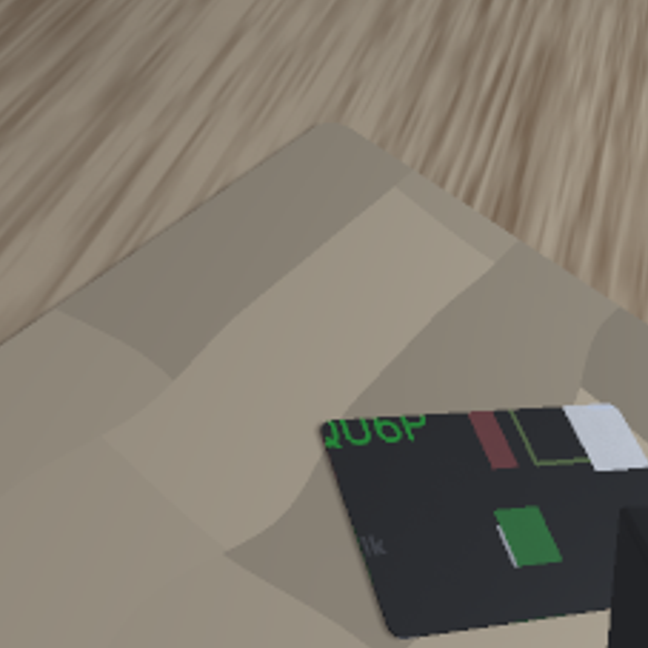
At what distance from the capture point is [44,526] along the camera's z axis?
24.0 cm

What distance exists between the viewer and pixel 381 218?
0.338m

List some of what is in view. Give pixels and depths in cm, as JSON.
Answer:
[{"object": "card", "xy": [489, 512], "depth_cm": 27.7}]

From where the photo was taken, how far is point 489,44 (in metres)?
0.428

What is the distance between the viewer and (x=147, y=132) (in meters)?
0.333

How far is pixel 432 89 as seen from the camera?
395mm

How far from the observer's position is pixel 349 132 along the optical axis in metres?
0.362

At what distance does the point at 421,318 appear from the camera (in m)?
0.315

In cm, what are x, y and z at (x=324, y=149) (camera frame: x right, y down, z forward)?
(0.0, -5.3, 35.2)

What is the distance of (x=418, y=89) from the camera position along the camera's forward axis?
39.2 cm

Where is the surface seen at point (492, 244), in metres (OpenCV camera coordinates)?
(0.050, -0.024, 0.345)
